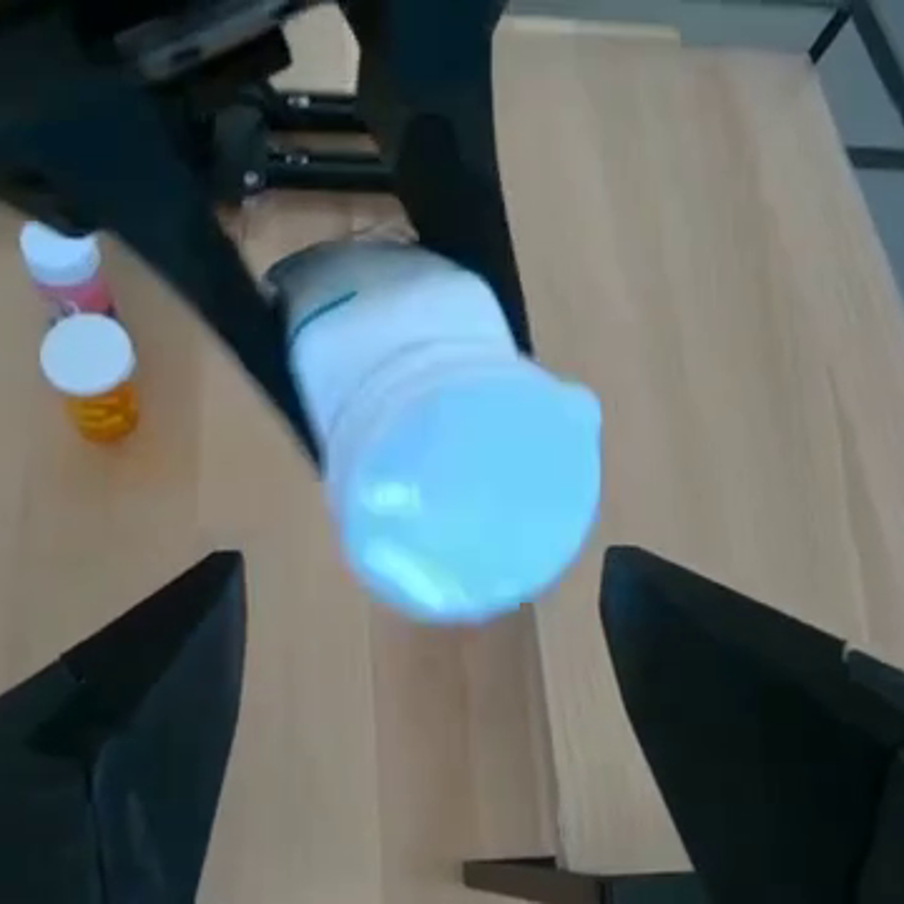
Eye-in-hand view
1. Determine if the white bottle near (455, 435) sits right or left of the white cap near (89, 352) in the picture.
right
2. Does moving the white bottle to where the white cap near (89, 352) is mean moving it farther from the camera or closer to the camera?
farther
